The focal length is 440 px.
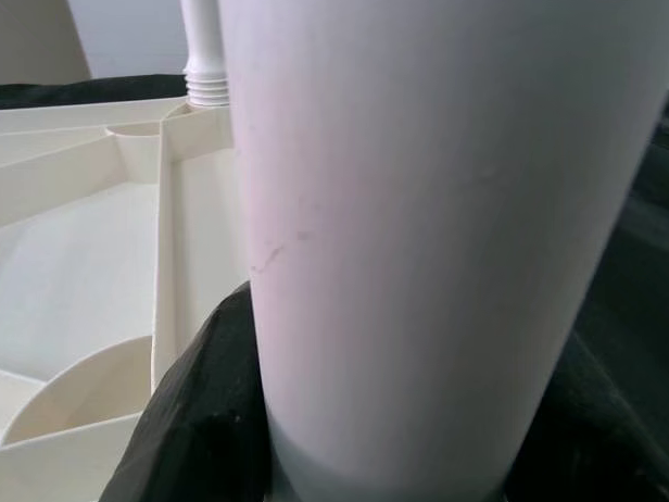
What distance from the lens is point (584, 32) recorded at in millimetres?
39

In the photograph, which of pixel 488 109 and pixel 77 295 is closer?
pixel 488 109

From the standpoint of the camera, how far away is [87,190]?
30.5 cm

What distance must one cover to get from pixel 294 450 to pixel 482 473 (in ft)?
0.081

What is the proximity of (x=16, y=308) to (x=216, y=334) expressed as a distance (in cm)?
19.4

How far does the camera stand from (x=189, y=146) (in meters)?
0.311

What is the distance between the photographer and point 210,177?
296 millimetres

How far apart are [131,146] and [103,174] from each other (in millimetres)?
29

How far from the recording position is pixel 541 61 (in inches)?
1.56

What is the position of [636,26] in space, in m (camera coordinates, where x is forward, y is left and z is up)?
(0.039, -0.027, 0.020)

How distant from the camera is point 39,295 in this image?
0.215 meters

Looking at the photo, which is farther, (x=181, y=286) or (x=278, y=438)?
(x=181, y=286)

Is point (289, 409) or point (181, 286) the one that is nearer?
point (289, 409)

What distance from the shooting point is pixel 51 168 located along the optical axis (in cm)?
29.1

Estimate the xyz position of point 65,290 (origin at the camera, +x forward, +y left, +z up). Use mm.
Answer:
(218, 134, -20)

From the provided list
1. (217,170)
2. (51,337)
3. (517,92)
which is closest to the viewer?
(517,92)

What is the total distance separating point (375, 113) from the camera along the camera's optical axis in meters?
0.043

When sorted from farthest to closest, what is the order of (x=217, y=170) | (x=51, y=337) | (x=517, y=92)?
(x=217, y=170) > (x=51, y=337) > (x=517, y=92)

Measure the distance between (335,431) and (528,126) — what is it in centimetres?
4.1

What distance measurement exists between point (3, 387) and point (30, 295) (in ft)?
0.244

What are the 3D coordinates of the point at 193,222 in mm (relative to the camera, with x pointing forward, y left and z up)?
(252, 81, 17)

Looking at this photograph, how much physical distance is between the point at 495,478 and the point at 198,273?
17.5cm

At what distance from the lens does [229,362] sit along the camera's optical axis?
6.1 cm
